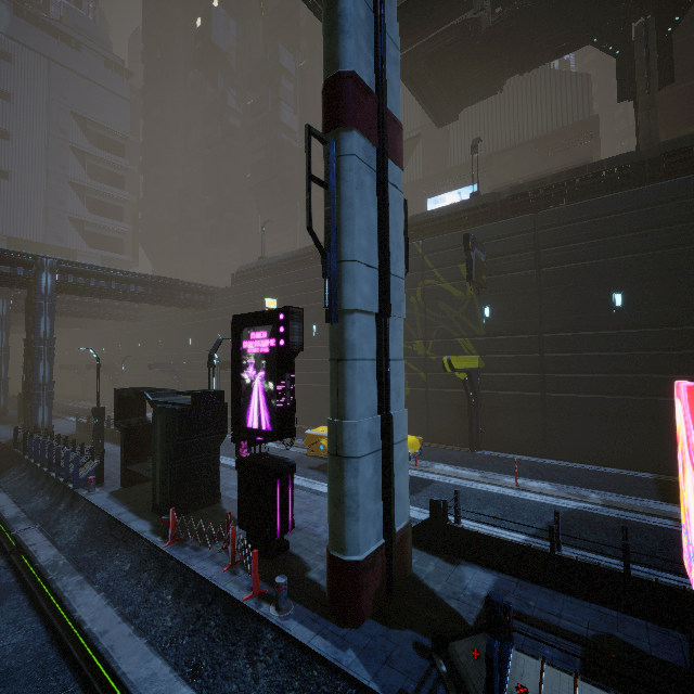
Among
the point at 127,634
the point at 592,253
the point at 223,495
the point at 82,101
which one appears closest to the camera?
the point at 127,634

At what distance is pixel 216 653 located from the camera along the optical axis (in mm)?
6512

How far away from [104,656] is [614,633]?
29.0ft

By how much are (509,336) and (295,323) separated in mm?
13209

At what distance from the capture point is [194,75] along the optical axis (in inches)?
2643

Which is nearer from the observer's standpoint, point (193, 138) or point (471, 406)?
point (471, 406)

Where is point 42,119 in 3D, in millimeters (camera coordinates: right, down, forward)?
(-48403, -36151, 55219)

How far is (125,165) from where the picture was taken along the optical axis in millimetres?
64500

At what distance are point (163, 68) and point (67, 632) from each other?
3723 inches

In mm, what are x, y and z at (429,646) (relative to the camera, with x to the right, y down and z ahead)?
(1373, 4962, 5742)

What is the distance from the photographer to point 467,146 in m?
34.4

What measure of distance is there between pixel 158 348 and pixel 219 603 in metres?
39.3

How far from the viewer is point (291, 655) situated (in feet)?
19.3

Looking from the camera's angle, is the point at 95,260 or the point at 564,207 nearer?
the point at 564,207

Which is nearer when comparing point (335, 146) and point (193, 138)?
point (335, 146)

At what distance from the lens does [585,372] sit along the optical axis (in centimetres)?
1578

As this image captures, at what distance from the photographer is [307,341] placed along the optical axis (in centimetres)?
2636

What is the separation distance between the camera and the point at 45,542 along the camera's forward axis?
32.8 ft

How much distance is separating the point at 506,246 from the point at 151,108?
83786mm

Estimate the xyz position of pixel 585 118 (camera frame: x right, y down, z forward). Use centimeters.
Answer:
(1928, -1849, 2811)

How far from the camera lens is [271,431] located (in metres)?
8.59

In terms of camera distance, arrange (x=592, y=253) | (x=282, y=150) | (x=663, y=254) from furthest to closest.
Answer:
(x=282, y=150) > (x=592, y=253) > (x=663, y=254)

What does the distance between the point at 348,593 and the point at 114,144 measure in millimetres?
82853
